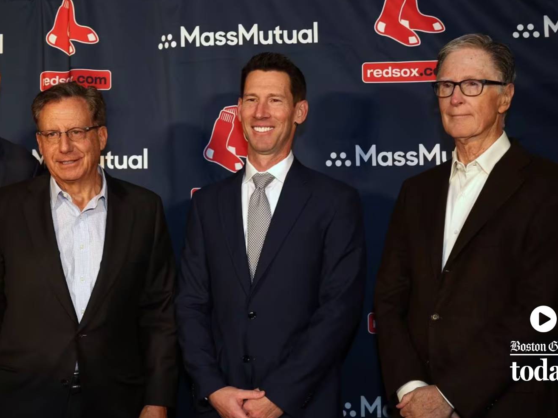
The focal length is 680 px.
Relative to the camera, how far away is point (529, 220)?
2428 mm

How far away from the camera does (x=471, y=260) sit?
96.4 inches

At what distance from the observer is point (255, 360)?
8.41 feet

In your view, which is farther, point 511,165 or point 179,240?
point 179,240

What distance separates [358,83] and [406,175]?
1.87ft

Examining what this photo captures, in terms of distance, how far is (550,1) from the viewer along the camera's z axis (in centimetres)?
379

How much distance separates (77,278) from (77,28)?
1780 mm

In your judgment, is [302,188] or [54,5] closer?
[302,188]

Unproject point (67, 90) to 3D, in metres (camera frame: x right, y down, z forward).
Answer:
(-0.86, -0.48, 2.73)

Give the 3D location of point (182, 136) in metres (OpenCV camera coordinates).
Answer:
(-0.54, -0.41, 3.81)

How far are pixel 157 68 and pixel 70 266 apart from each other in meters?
1.57

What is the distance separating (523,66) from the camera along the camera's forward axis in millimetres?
3780

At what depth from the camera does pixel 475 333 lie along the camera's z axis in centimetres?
241

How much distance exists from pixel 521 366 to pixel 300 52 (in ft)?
6.96

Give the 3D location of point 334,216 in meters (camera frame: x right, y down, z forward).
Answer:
(0.21, 0.03, 2.68)

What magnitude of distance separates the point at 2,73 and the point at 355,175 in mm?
2077

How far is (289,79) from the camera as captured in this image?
9.27ft

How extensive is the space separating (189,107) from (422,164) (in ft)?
4.37

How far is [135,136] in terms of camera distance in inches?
150

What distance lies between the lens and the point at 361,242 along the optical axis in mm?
2705

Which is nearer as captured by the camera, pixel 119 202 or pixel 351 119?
pixel 119 202
